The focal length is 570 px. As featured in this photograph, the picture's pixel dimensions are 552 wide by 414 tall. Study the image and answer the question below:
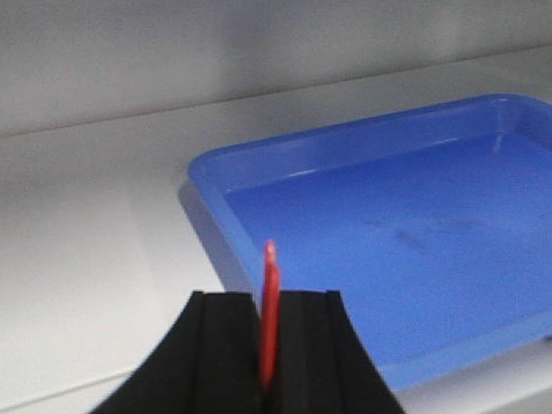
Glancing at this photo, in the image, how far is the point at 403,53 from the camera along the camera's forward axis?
690mm

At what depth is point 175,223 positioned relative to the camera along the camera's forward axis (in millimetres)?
409

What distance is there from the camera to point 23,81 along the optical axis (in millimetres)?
544

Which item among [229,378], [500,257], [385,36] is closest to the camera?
[229,378]

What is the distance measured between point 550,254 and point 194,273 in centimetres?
22.2

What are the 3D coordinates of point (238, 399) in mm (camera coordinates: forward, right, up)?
(83, -5, -28)

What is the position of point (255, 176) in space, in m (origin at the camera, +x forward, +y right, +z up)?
(0.448, -0.016, 0.024)

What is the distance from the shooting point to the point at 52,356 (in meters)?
0.308

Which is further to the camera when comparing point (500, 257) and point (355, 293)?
point (500, 257)

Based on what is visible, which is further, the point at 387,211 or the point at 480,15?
the point at 480,15

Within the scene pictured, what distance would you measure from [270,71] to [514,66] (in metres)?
0.299

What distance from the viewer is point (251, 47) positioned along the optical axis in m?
0.614

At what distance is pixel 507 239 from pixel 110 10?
0.409 meters

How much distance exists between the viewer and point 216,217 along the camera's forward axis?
356 millimetres

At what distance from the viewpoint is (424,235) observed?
0.387 meters

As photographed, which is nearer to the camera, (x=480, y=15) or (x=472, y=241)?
(x=472, y=241)

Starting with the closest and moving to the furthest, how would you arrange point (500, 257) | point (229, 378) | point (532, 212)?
point (229, 378), point (500, 257), point (532, 212)

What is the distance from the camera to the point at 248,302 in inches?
4.34

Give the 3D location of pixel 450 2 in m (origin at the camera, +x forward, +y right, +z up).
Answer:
(0.681, 0.209, 0.245)

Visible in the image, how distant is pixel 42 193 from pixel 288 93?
0.963ft

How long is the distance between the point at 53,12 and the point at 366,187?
13.09 inches

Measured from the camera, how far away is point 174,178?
18.44 inches
